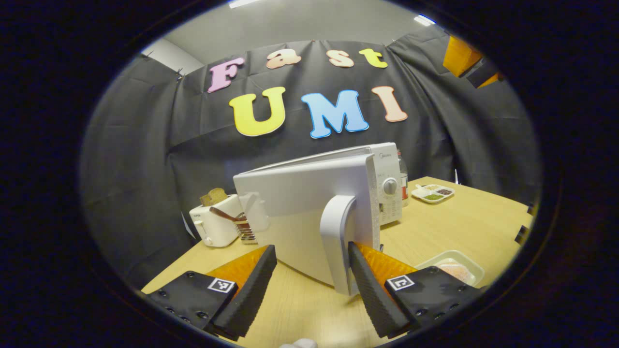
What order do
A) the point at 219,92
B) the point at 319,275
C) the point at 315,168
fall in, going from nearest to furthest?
the point at 315,168 < the point at 319,275 < the point at 219,92

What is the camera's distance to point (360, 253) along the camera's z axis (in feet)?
0.364

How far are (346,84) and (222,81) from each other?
0.888 meters

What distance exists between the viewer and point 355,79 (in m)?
0.841

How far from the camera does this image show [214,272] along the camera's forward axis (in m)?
0.074

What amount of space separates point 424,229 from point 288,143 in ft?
2.550

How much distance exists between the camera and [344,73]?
0.837m

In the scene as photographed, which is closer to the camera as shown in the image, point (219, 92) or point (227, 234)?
point (227, 234)

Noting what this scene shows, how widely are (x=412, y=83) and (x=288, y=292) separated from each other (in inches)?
59.58

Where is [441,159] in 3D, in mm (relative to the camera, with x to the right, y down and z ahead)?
(964, -137, 813)

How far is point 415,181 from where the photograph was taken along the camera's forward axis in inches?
28.67

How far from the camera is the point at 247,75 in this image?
0.810 m

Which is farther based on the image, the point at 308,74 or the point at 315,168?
the point at 308,74

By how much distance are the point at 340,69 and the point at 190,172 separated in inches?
49.84

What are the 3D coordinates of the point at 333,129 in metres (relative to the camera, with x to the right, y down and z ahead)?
(0.143, -0.310, 0.853)

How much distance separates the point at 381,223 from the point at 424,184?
442 millimetres

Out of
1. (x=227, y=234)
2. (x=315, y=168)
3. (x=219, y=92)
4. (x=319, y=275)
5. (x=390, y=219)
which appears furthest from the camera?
(x=219, y=92)

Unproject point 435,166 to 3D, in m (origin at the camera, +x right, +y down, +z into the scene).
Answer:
(0.898, -0.083, 0.824)

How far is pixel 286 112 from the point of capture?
82.8 centimetres

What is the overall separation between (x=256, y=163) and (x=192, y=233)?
70.6cm

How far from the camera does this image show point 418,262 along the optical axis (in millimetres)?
219

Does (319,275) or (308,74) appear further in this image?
(308,74)

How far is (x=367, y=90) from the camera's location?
843 mm
